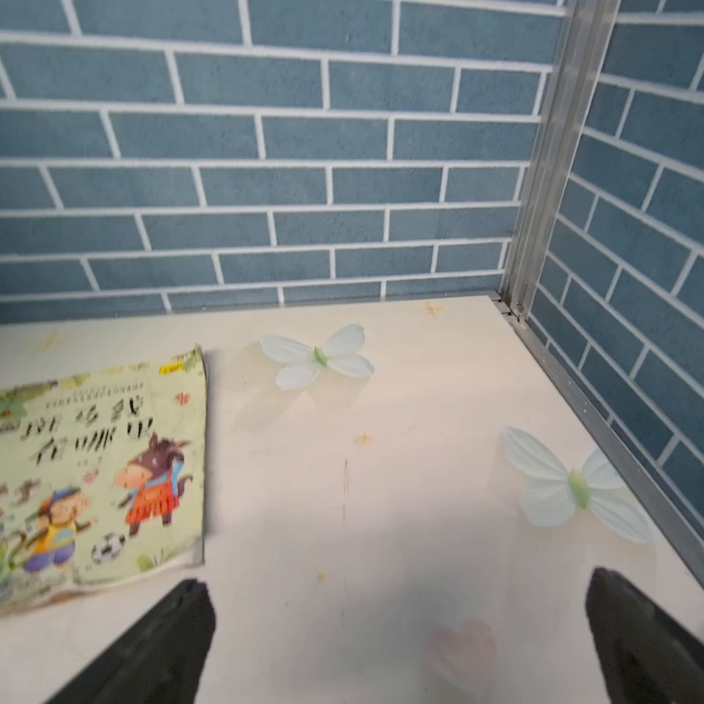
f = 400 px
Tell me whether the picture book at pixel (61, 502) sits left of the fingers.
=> yep
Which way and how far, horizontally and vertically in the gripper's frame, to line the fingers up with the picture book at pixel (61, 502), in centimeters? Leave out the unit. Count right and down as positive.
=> (-20.8, 9.5)
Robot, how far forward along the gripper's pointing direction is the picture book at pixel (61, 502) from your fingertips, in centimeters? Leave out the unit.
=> 12.2
